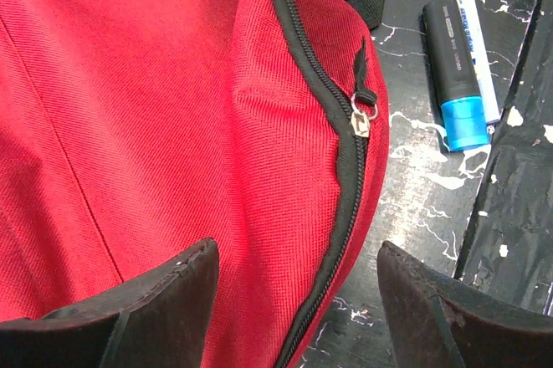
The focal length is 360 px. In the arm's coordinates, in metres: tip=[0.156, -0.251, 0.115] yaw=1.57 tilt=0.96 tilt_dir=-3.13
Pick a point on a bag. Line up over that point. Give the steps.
Bag: pixel (169, 121)
Going straight down, the gripper lands at: (296, 247)
Offset right in the picture ≈ -0.066 m
Offset up in the picture ≈ 0.062 m
Picture right, in the arm's axes = (cos(yaw), sin(yaw)) = (cos(1.57), sin(1.57)) = (0.001, 1.000)
Picture up, in the arm's axes = (-sin(yaw), cos(yaw)) = (-1.000, 0.001)
Move = offset right * picture right + offset up * picture up = -0.066 * (0.001, 1.000) + 0.062 * (-1.000, 0.001) = (-0.062, -0.066) m
Target = tip + move = (0.156, -0.251) + (-0.062, -0.066) = (0.094, -0.317) m
Distance to move = sqrt((-0.062)^2 + (-0.066)^2) = 0.091 m
Lined up already (within 0.02 m)? 0.091 >= 0.02, so no
